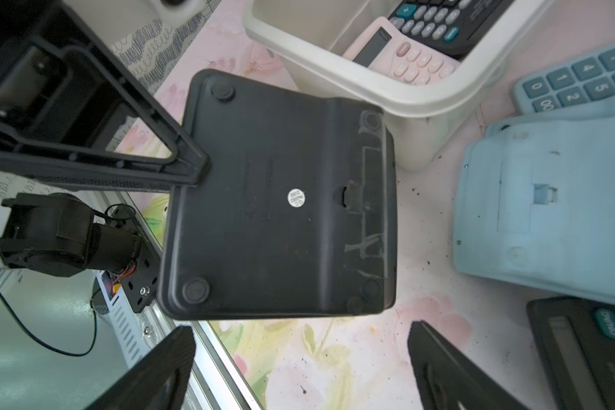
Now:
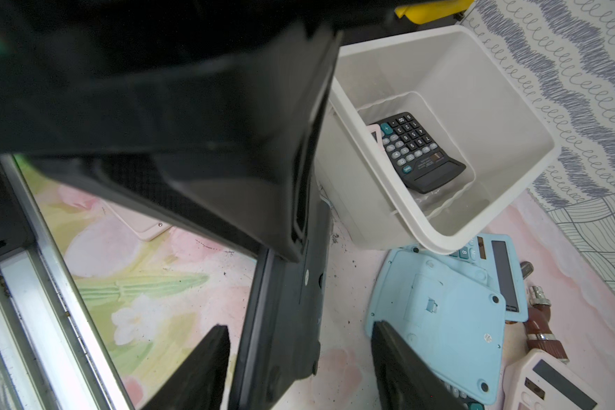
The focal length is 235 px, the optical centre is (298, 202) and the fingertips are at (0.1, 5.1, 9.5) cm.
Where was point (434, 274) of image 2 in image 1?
[535, 145]
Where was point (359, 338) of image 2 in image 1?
[450, 279]
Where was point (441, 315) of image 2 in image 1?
[566, 200]
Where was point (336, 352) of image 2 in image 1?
[422, 302]
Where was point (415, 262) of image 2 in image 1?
[499, 145]
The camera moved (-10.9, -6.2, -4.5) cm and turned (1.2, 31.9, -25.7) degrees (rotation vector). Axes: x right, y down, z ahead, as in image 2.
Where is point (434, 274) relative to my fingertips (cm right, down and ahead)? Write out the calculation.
Match in image 1: (535, 145)
Lens distortion: small
Without the rotation = (535, 145) rotated by (-1.2, -31.9, 25.7) degrees = (356, 219)
Disparity in x = 356 − 434 = -78 px
Pixels from centre = 356 − 298 = 58 px
Depth = (focal length × move right − pixels from centre × move ahead) ÷ disparity = (235 × (-10.9) − 58 × (-4.5)) ÷ (-78) = (-2561.5 − (-261)) ÷ (-78) = -2300.5 ÷ (-78) = 29.5 cm
Right of the camera ≈ 17.1 cm
Down from the camera ≈ 8.4 cm
Offset = (right, down, depth) − fingertips = (17.1, 8.4, 29.5) − (0.1, 5.1, 9.5) = (17.0, 3.3, 20.0) cm
Between the fingers? no
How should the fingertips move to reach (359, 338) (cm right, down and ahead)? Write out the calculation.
Match in image 1: (450, 279)
Lens distortion: small
Without the rotation = (450, 279) rotated by (-1.2, -31.9, 25.7) degrees = (265, 298)
Disparity in x = 265 − 359 = -94 px
Pixels from centre = 265 − 298 = -33 px
Depth = (focal length × move right − pixels from centre × move ahead) ÷ disparity = (235 × (-10.9) − (-33) × (-4.5)) ÷ (-94) = (-2561.5 − 148.5) ÷ (-94) = -2710 ÷ (-94) = 28.8 cm
Right of the camera ≈ 7.5 cm
Down from the camera ≈ 15.7 cm
Offset = (right, down, depth) − fingertips = (7.5, 15.7, 28.8) − (0.1, 5.1, 9.5) = (7.4, 10.6, 19.3) cm
Between the fingers? no
